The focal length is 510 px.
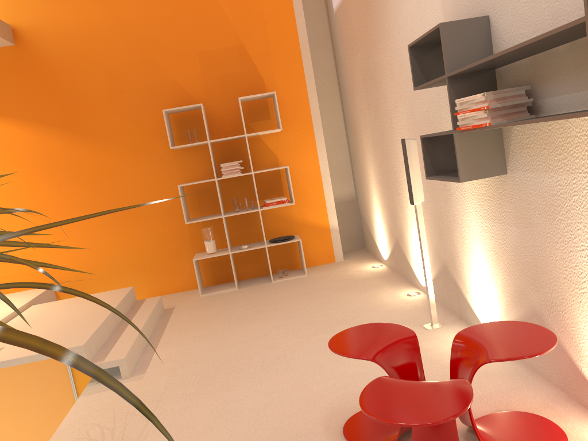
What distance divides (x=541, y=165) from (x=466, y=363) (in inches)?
37.3

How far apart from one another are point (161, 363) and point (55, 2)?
4.02 metres

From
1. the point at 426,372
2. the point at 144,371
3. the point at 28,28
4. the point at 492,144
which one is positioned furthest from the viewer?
the point at 28,28

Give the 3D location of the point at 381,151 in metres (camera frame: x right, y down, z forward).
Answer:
(0.83, -0.65, 4.82)

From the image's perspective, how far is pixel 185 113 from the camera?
18.5 ft

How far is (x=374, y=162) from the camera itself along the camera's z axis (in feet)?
16.9

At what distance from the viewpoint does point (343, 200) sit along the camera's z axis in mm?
6430

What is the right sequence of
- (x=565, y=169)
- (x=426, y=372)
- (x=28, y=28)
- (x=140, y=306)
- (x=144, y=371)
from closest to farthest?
1. (x=565, y=169)
2. (x=426, y=372)
3. (x=144, y=371)
4. (x=140, y=306)
5. (x=28, y=28)

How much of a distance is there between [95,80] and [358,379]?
170 inches

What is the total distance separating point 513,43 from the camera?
2334mm

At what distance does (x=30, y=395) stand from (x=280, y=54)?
4.29 metres

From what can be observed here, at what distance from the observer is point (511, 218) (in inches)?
104

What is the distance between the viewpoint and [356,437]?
2356mm

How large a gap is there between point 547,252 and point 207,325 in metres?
2.95

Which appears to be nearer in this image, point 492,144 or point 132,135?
point 492,144

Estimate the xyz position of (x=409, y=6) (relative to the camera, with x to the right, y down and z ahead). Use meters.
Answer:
(0.79, -1.47, 3.49)

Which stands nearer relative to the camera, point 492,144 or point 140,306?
point 492,144

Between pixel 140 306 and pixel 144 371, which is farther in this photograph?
pixel 140 306

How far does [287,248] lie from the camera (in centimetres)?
592

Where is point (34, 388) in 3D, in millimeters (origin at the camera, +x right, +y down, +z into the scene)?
(-2505, 1623, 4920)

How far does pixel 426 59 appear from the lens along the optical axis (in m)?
2.96

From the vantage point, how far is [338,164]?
20.9 feet

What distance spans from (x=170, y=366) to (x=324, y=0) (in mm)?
4612
